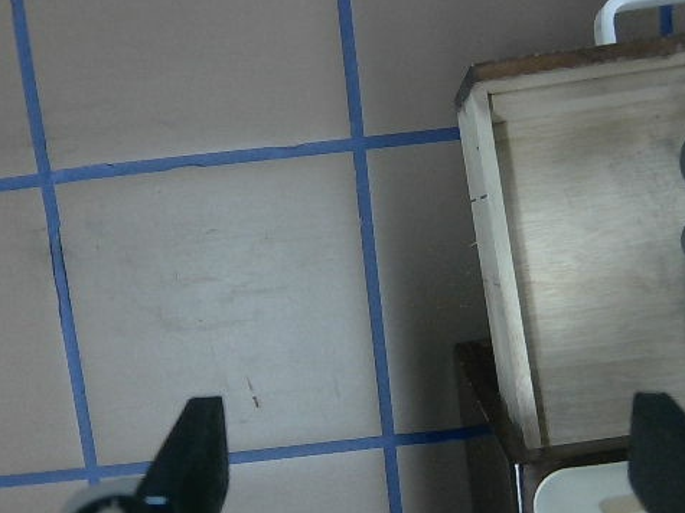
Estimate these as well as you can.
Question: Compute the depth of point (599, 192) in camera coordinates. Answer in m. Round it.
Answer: It's 0.40 m away.

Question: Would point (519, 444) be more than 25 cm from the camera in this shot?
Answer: yes

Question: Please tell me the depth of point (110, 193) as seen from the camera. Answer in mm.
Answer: It's about 527 mm away.

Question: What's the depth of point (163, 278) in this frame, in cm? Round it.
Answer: Point (163, 278) sits about 53 cm away.

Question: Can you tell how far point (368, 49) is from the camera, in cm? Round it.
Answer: Close to 50 cm.

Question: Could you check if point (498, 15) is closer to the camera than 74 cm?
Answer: yes

